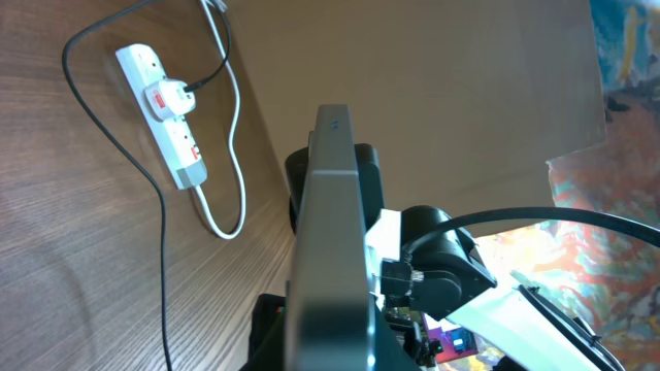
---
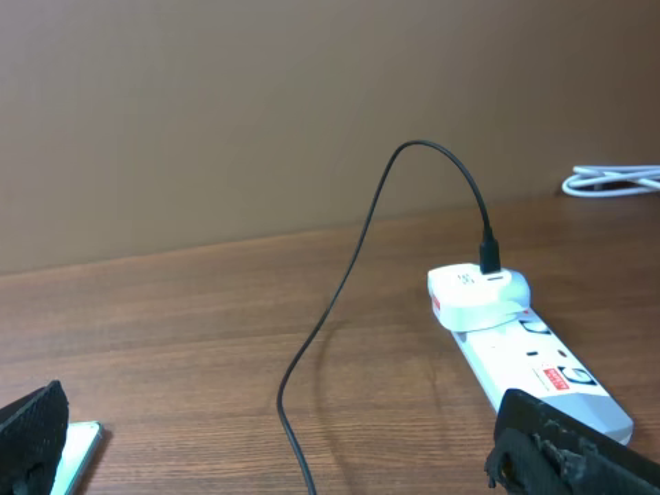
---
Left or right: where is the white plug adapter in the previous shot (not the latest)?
Left.
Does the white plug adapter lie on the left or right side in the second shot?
Right.
